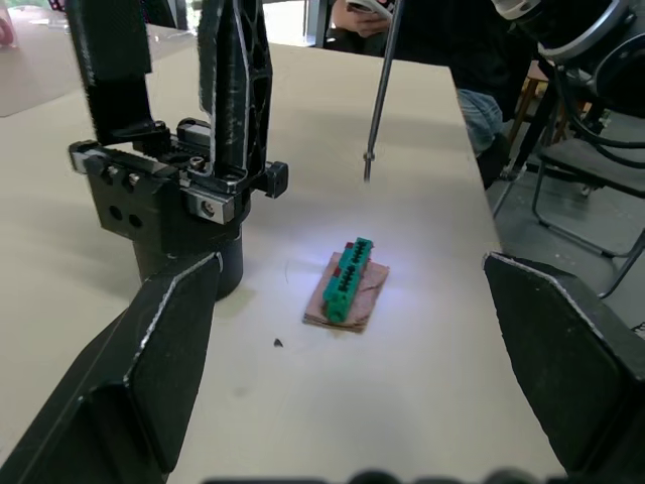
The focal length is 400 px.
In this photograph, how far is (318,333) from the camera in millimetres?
173

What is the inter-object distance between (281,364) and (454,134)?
30.1 cm

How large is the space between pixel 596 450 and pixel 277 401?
10.4 centimetres

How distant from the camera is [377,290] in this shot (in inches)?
7.78

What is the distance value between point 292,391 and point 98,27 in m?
0.145

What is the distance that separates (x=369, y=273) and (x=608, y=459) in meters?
0.146

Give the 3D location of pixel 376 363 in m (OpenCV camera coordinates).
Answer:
(0.022, 0.051, 0.163)

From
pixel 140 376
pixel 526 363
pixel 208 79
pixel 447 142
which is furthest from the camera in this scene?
pixel 447 142

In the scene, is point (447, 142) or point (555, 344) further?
point (447, 142)

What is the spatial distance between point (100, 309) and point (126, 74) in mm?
96

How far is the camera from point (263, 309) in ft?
0.590

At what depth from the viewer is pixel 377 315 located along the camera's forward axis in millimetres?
185

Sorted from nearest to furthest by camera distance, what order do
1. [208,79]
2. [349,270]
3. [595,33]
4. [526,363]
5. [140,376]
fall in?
[140,376] < [526,363] < [208,79] < [349,270] < [595,33]

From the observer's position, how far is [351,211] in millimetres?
254

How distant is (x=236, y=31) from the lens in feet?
0.392

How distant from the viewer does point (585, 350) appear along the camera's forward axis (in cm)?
6.6

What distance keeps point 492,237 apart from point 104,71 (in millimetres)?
220

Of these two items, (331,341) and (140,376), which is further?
(331,341)

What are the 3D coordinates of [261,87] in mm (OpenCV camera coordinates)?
(-21, -51, 135)

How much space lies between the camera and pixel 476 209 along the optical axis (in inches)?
10.76

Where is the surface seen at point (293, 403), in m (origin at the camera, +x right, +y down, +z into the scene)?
(-0.010, 0.060, 0.144)

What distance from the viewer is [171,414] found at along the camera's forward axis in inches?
2.74

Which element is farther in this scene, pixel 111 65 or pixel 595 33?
pixel 595 33
